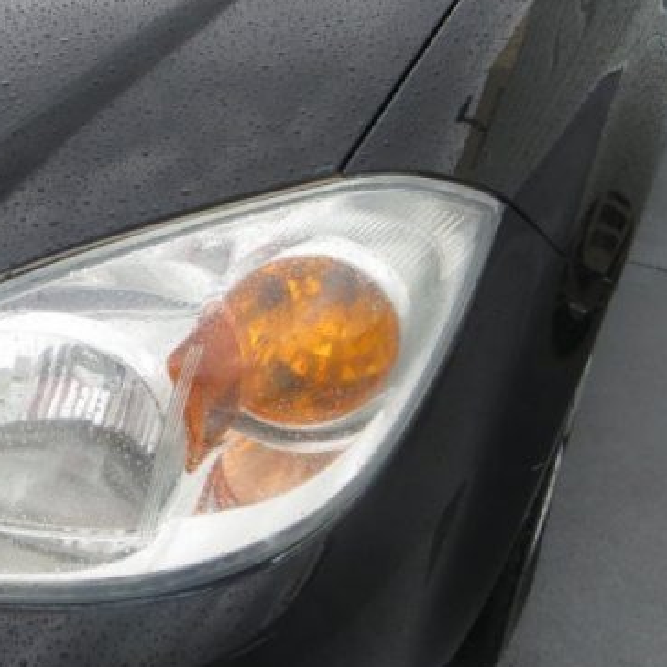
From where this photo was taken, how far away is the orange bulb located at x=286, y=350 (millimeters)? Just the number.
1051

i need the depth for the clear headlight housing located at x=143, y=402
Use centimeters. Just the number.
105.0

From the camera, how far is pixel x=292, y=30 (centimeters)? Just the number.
113.6

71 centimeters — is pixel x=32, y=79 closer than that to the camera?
No

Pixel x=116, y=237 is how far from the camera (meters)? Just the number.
1.048

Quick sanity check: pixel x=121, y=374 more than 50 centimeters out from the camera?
Yes

